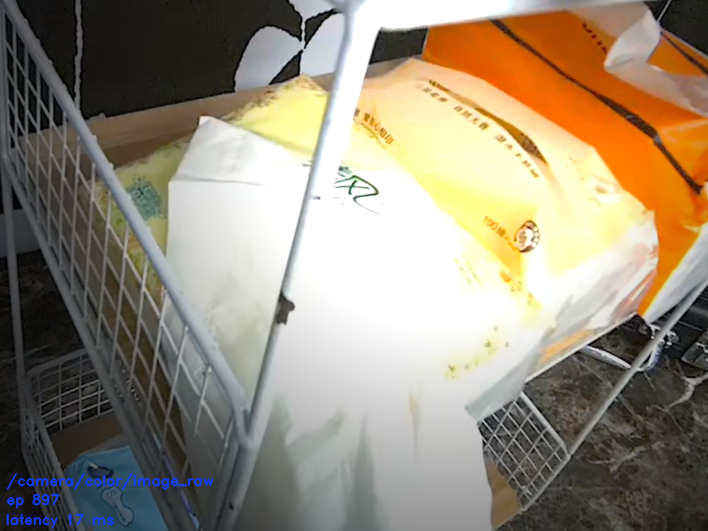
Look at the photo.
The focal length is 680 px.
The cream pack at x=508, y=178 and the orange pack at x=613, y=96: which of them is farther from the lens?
orange pack
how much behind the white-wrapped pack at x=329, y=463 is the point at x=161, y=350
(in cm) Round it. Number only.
3
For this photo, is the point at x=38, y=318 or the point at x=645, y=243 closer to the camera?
point at x=645, y=243
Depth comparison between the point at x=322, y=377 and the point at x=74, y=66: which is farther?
point at x=74, y=66
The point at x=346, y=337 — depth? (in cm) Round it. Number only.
17
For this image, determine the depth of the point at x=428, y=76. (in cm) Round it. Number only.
28
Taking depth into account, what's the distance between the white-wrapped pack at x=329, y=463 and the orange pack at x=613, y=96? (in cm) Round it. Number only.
20
